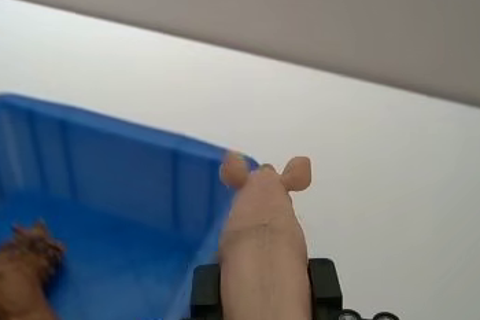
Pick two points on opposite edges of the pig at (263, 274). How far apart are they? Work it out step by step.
Real size ~ 2.5 cm
Endpoints: (221, 274), (306, 274)
Size in pixels = 306 - 221 = 85 px
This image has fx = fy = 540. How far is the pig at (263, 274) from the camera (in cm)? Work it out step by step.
Depth = focal length * real size / size in pixels = 540 * 2.5 / 85 = 15.9 cm
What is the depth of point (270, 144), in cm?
43.3
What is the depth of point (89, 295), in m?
0.304
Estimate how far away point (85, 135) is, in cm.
32.3
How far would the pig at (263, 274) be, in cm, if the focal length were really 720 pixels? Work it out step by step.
Depth = focal length * real size / size in pixels = 720 * 2.5 / 85 = 21.2 cm
